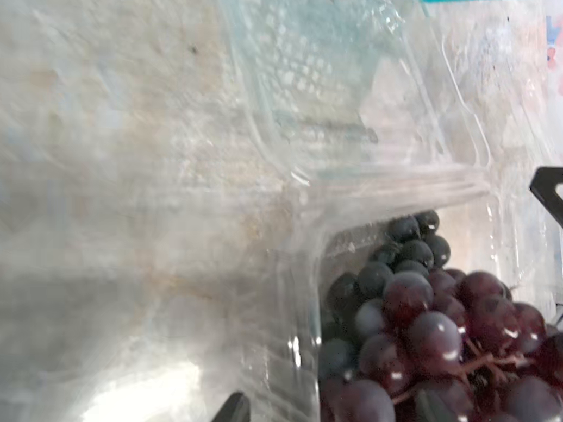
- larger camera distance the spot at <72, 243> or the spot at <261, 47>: The spot at <261, 47>.
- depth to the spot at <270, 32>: 0.16 meters.
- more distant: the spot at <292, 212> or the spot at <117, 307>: The spot at <292, 212>.
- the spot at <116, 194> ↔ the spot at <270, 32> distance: 0.09 meters.
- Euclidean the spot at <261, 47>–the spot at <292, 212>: 0.07 meters.
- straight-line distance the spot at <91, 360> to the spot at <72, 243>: 0.03 meters.
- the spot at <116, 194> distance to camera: 0.12 meters.
